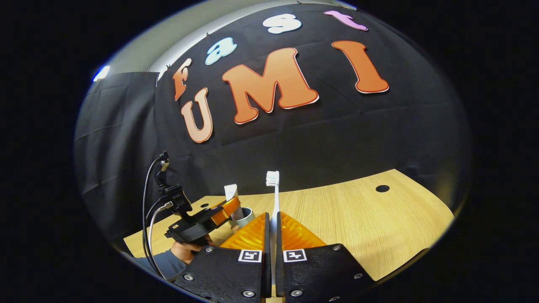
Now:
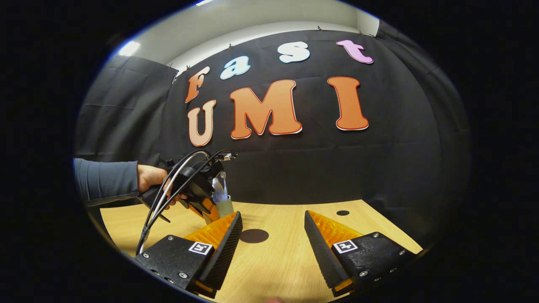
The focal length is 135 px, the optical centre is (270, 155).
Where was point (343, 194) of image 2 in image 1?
[376, 165]
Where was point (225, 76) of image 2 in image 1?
[210, 61]
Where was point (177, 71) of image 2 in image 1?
[158, 73]
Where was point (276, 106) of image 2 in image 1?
[281, 76]
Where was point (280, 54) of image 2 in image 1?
[268, 27]
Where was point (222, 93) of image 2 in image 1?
[212, 78]
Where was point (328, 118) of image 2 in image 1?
[345, 81]
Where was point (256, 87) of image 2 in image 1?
[251, 62]
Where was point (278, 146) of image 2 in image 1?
[295, 122]
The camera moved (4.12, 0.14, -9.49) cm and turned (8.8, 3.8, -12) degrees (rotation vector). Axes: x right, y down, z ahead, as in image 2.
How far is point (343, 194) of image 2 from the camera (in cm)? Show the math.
In image 1: (376, 165)
Lens distortion: too large to triangulate
Depth ≈ 50.7 cm
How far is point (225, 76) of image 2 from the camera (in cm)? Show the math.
In image 1: (210, 61)
Lens distortion: too large to triangulate
Depth ≈ 61.8 cm
